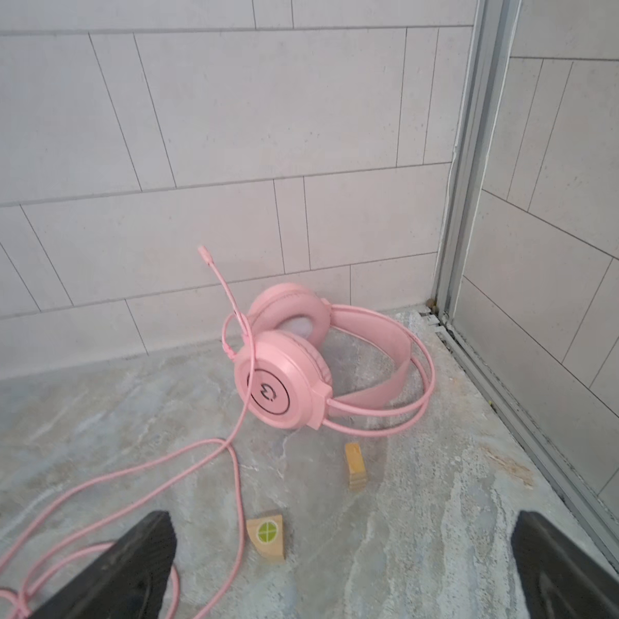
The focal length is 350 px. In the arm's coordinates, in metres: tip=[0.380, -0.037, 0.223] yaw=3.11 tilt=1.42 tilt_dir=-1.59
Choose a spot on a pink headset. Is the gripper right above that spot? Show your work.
Pink headset: at (291, 319)
Going straight down, the gripper lands: below the picture
Error right in the picture ≈ -0.061 m
Error up in the picture ≈ 0.300 m
Picture right, in the arm's axes = (cos(yaw), sin(yaw)) = (cos(3.11), sin(3.11)) = (-1.000, 0.032)
Picture up, in the arm's axes = (-sin(yaw), cos(yaw)) = (-0.032, -1.000)
Move = error right * picture right + error up * picture up = -0.061 * (-1.000, 0.032) + 0.300 * (-0.032, -1.000) = (0.051, -0.302) m
Goal = tip + move = (0.380, -0.037) + (0.051, -0.302) = (0.431, -0.339) m
Distance to move = sqrt(0.051^2 + (-0.302)^2) = 0.306 m
Lined up (within 0.02 m)? 0.306 >= 0.02, so no
